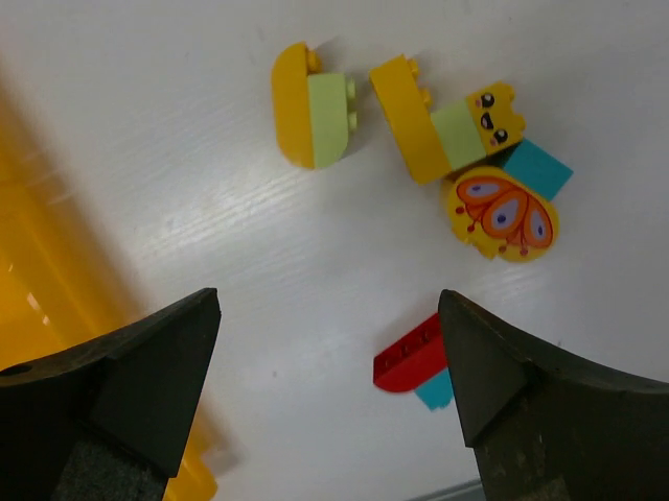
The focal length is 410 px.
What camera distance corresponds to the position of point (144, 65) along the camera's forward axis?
24.0 centimetres

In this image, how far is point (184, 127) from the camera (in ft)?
0.813

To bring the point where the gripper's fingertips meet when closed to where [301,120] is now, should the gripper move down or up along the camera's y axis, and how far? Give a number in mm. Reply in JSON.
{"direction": "up", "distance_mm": 84}

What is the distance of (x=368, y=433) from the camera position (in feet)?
0.967

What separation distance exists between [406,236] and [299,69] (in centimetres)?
11.4

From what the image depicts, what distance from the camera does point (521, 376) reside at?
8.1 cm

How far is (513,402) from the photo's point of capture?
0.277ft

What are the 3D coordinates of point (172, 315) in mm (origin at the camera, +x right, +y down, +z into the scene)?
(-47, 19, 113)

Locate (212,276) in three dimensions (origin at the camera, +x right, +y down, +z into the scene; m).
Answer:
(-0.087, 0.019, 0.272)

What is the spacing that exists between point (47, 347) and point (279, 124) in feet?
0.786

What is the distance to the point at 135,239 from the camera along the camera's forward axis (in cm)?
26.9

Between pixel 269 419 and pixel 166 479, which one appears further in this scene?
pixel 269 419

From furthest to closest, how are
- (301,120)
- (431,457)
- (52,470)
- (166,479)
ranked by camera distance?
1. (431,457)
2. (301,120)
3. (166,479)
4. (52,470)

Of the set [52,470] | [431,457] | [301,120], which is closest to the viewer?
[52,470]

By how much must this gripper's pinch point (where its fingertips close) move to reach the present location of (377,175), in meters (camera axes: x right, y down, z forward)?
(0.026, -0.062, 0.098)

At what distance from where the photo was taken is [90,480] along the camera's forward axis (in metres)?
0.077

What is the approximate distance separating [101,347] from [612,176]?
0.264 meters

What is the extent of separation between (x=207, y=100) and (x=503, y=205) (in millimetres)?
179

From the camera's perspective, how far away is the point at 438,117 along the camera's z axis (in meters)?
0.206

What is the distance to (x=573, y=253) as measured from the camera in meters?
0.250

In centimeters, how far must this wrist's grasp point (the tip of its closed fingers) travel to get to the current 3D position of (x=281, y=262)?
12.2

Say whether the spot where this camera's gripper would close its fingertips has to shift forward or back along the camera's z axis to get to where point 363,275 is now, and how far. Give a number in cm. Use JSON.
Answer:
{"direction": "forward", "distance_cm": 11.5}

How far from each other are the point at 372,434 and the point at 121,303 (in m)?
0.200

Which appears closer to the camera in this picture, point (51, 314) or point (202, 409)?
point (51, 314)

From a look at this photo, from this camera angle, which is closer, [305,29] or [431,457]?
[305,29]

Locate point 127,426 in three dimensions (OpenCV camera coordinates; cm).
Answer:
(-4.7, 3.9, 8.7)

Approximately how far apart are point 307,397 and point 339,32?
0.236 metres
